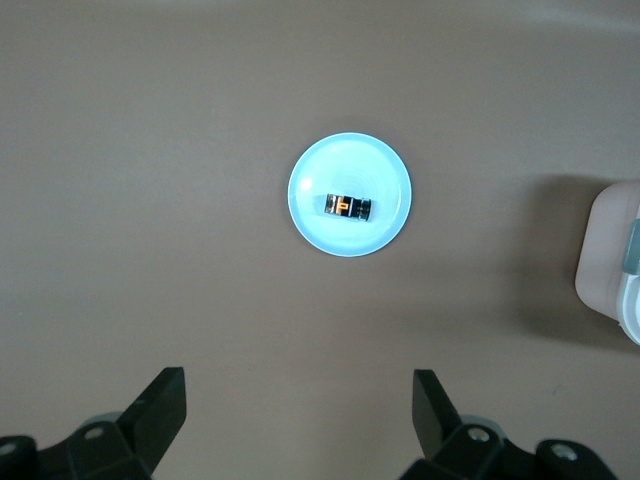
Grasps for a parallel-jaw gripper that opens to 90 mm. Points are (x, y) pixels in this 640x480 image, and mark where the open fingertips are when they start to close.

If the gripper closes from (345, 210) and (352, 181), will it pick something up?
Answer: No

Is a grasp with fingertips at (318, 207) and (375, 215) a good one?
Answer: Yes

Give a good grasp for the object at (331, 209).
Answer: [[345, 223], [349, 190]]

